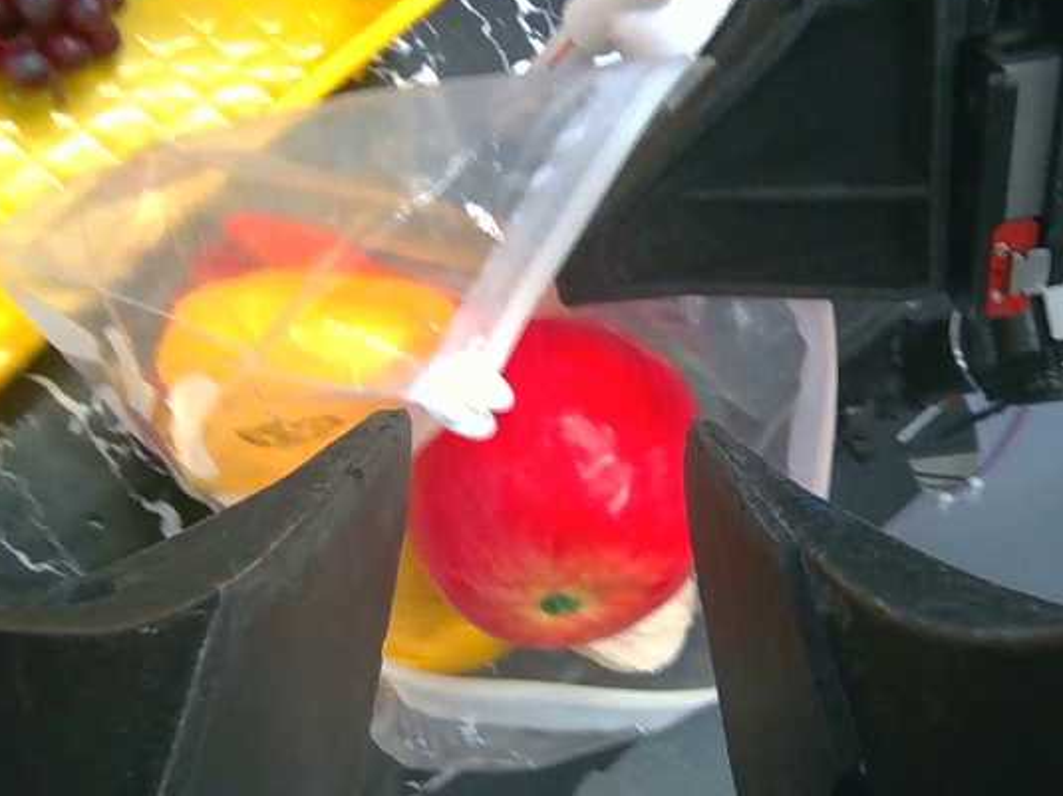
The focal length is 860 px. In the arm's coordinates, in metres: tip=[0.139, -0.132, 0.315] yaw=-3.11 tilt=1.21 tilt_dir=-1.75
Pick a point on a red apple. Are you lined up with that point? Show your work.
Red apple: at (545, 507)
Where the gripper would land if it went straight down: (464, 452)
Gap right in the image ≈ 0.015 m
Gap up in the image ≈ -0.010 m
Image right, in the arm's axes = (cos(yaw), sin(yaw)) = (cos(-3.11), sin(-3.11)) = (-1.000, -0.032)
Image up, in the arm's axes = (-sin(yaw), cos(yaw)) = (0.032, -1.000)
Move = gap right × image right + gap up × image up = 0.015 × (-1.000, -0.032) + (-0.010) × (0.032, -1.000) = (-0.015, 0.010) m
Goal = tip + move = (0.139, -0.132) + (-0.015, 0.010) = (0.124, -0.122) m
Length of the move = √((-0.015)² + 0.010²) = 0.018 m
Lined up (within 0.02 m)? 0.018 < 0.02, so yes
